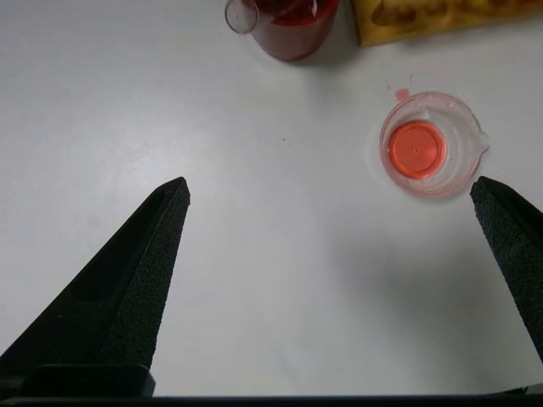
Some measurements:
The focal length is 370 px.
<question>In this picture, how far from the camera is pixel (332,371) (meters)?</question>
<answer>I'd estimate 0.347 m.</answer>
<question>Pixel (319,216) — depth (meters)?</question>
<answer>Maybe 0.348 m.</answer>
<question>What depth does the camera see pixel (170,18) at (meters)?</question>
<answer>Its depth is about 0.353 m.</answer>
